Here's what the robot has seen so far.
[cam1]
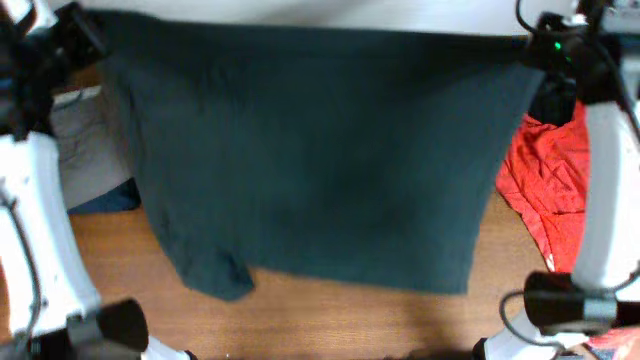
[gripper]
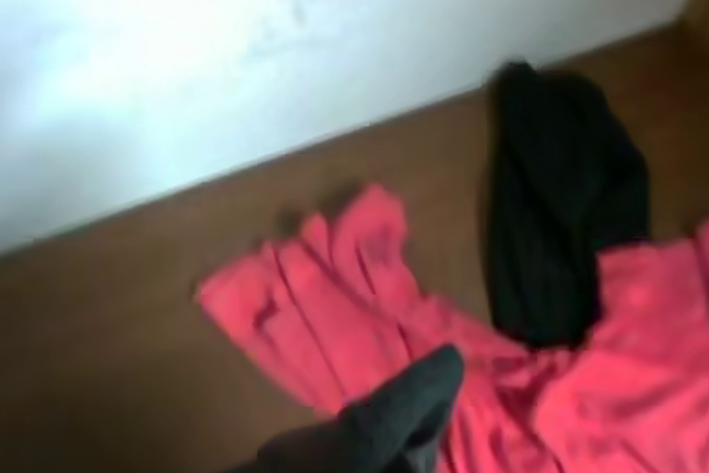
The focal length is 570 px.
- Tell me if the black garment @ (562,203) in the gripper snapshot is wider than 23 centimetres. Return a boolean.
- False
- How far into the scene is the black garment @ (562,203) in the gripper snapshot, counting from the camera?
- 50 centimetres.
